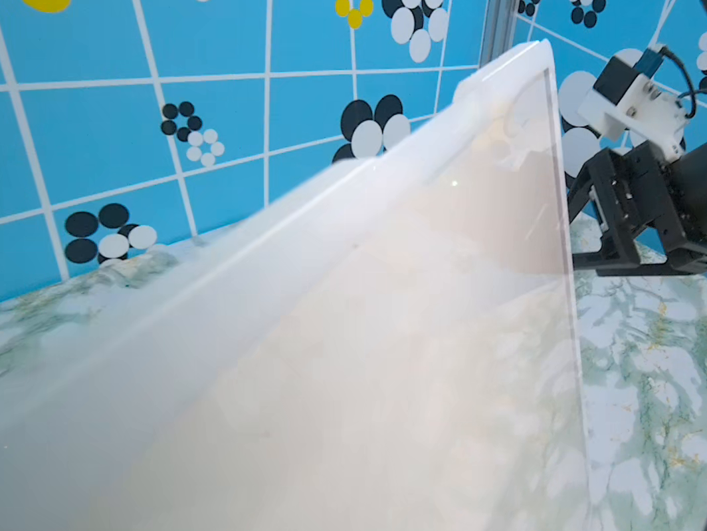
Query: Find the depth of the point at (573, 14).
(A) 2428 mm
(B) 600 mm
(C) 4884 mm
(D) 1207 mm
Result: B
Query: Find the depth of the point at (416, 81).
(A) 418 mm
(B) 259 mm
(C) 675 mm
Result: C
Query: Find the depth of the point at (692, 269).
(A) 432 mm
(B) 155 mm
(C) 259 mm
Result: C
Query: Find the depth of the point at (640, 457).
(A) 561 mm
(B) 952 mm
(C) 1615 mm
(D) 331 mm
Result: D
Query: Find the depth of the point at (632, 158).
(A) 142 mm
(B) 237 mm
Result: B
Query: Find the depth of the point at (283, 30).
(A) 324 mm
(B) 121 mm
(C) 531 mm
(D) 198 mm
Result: C
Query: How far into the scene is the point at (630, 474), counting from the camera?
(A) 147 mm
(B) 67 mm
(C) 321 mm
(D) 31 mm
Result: C
